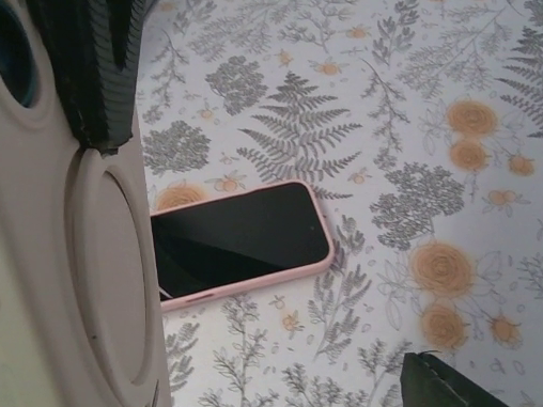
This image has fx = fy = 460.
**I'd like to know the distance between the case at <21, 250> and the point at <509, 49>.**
Roughly 0.478 meters.

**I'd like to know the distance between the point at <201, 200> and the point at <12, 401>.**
Roughly 0.300 meters.

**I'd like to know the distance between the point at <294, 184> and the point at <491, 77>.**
Roughly 0.214 meters.

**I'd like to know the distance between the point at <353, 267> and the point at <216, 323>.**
Roughly 0.102 meters.

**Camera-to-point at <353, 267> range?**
Roughly 0.321 meters.

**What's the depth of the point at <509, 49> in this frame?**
Roughly 0.436 meters.

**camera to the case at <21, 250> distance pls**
Roughly 0.057 meters.

